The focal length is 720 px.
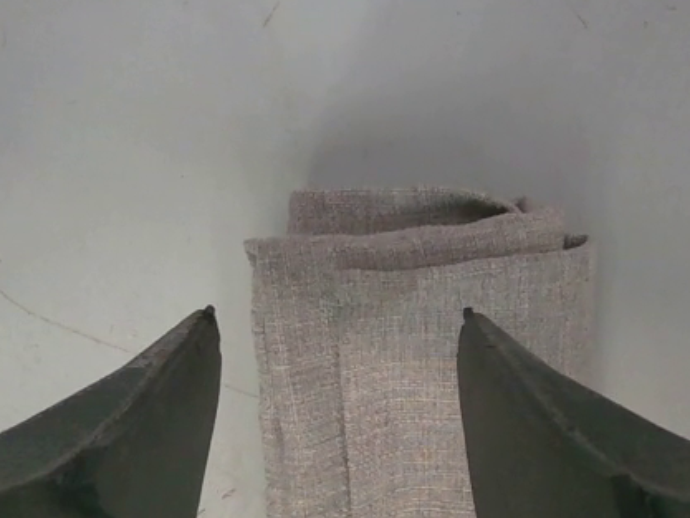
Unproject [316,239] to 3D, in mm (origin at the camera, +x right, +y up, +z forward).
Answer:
(-7, 5, 180)

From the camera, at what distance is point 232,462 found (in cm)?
21.8

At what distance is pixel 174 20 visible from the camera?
21.1cm

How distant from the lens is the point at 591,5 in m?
0.208

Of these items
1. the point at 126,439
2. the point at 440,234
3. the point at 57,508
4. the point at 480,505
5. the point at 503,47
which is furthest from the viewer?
the point at 503,47

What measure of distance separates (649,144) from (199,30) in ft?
0.452

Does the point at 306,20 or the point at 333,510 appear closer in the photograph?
the point at 333,510

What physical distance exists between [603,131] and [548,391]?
0.431 feet

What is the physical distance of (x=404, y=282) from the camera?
0.176 m

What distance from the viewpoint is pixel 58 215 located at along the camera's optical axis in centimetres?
21.5

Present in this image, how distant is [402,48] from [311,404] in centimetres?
10.6

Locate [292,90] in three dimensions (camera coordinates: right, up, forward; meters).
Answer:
(-0.016, 0.050, 0.211)

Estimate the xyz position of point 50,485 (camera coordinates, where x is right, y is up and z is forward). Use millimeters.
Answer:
(-27, -21, 66)

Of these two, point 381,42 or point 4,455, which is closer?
point 4,455

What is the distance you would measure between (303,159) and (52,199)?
7.7cm

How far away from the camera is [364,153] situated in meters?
0.212

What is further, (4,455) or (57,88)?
(57,88)

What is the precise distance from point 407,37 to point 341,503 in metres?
0.133

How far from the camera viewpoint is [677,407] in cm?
21.4

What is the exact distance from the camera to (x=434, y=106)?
8.29 inches

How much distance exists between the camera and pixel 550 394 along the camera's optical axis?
3.90 inches

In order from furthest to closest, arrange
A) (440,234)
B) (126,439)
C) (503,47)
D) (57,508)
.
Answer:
(503,47) > (440,234) > (126,439) > (57,508)

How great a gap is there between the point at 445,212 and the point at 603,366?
2.80 inches
